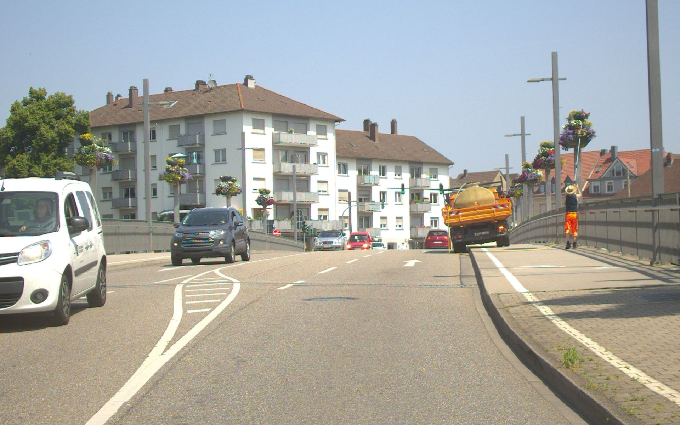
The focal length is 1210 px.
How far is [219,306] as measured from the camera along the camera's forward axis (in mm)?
16169

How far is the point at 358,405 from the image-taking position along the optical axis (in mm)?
8574

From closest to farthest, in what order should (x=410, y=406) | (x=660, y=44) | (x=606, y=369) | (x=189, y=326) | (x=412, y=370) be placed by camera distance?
(x=410, y=406)
(x=606, y=369)
(x=412, y=370)
(x=189, y=326)
(x=660, y=44)

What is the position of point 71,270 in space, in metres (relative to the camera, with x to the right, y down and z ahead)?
(-3.13, 0.73, 14.24)

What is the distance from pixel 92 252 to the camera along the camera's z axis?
1523 centimetres

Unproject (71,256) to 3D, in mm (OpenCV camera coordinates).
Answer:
(-3134, 571, 14292)

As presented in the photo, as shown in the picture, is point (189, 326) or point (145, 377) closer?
point (145, 377)

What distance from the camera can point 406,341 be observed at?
12.3 meters

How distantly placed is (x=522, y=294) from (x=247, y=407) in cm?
834

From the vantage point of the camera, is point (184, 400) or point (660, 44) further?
point (660, 44)

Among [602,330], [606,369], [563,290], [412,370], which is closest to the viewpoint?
[606,369]

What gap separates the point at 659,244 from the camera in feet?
76.3

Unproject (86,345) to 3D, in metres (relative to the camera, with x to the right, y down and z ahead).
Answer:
(-2.46, 1.34, 11.90)

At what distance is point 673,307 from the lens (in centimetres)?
1344

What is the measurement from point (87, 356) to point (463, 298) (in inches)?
304

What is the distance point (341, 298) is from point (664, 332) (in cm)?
710

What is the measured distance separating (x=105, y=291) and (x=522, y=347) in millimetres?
7287

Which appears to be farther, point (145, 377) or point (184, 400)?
point (145, 377)

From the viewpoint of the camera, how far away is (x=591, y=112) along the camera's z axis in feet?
119

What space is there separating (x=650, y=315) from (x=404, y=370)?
149 inches

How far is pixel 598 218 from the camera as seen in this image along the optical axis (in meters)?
34.3

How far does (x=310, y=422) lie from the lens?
314 inches

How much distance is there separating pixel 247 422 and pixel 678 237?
48.5 feet
